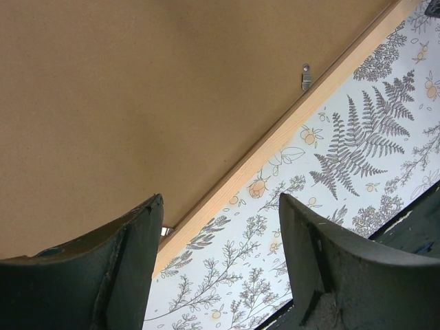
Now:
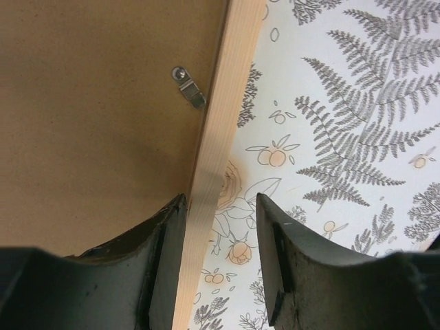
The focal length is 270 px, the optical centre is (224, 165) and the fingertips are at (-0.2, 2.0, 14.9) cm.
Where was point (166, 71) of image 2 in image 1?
[298, 63]
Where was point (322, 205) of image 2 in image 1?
[315, 184]
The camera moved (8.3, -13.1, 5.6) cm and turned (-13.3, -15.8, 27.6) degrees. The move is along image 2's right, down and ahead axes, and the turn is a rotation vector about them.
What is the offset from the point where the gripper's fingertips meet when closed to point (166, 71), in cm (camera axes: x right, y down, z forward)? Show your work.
Same point in image 1: (298, 63)
Lens distortion: small
Corrected for the turn = (298, 63) rotated by (13.3, 15.8, -27.6) degrees = (311, -82)
Shift in y = -82 - 71 = -153 px
Pixels from centre = -82 - 165 = -247 px
Depth = (focal length * move down - pixels from centre * move ahead) / shift = (270 * (-13.1) - (-247) * 5.6) / (-153) = (-3537 - (-1383.2)) / (-153) = -2153.8 / (-153) = 14.1 cm
Right of the camera = (x - centre x) * depth / focal length = (166 - 224) * 14.1 / 270 = -3.0 cm
Down from the camera = (y - centre y) * depth / focal length = (71 - 165) * 14.1 / 270 = -4.9 cm
Offset = (right, down, depth) - fingertips = (-3.0, -4.9, 14.1) - (-0.2, 2.0, 14.9) = (-2.8, -6.9, -0.8) cm
Would the fingertips close on that exact spot? no
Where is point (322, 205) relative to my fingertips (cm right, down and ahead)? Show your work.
Same point in image 1: (315, 184)
Lens distortion: small
Corrected for the turn = (315, 184) rotated by (13.3, 15.8, -27.6) degrees = (393, 48)
Shift in y = 48 - 205 = -157 px
Pixels from centre = 48 - 165 = -117 px
Depth = (focal length * move down - pixels from centre * move ahead) / shift = (270 * (-13.1) - (-117) * 5.6) / (-157) = (-3537 - (-655.2)) / (-157) = -2881.8 / (-157) = 18.4 cm
Right of the camera = (x - centre x) * depth / focal length = (322 - 224) * 18.4 / 270 = 6.7 cm
Down from the camera = (y - centre y) * depth / focal length = (205 - 165) * 18.4 / 270 = 2.7 cm
Offset = (right, down, depth) - fingertips = (6.7, 2.7, 18.4) - (-0.2, 2.0, 14.9) = (6.9, 0.7, 3.5) cm
Would the fingertips close on that exact spot? no
